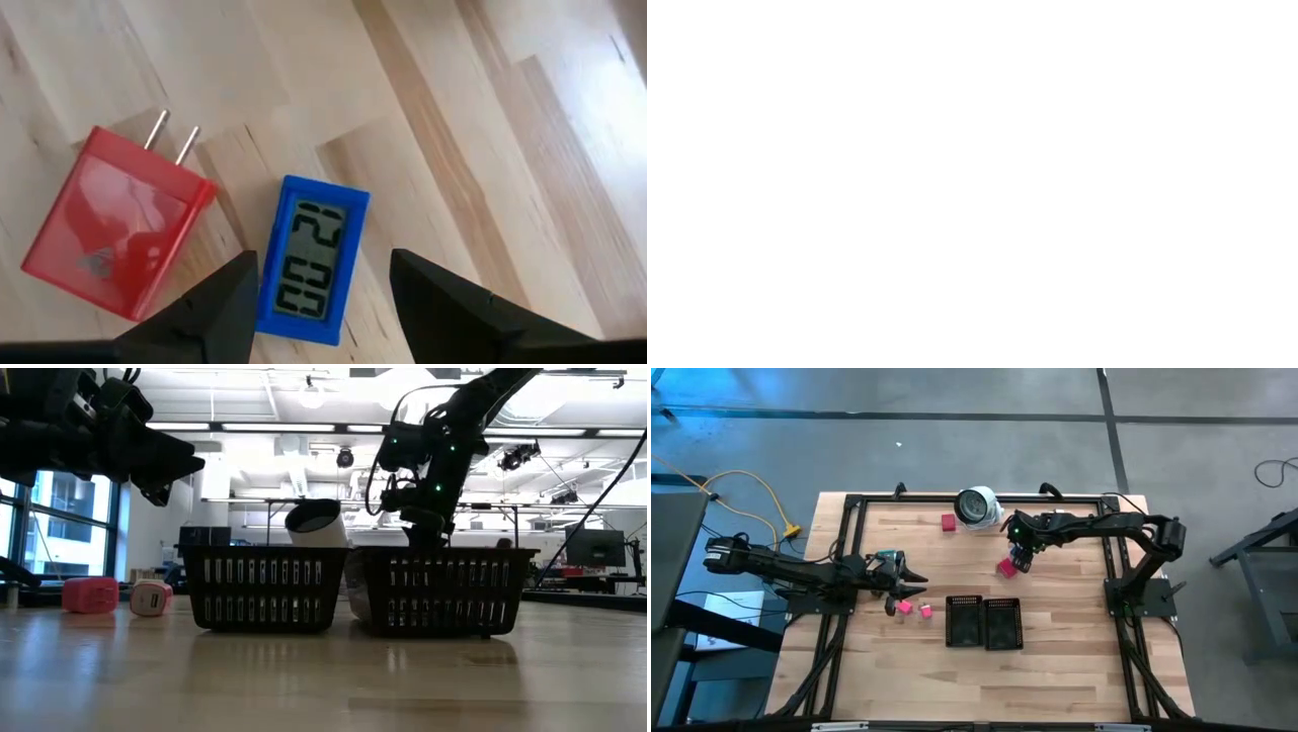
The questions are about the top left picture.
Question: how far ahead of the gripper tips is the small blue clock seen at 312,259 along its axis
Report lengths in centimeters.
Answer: 2.2 cm in the pointing direction.

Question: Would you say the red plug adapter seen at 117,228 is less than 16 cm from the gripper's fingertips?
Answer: Yes.

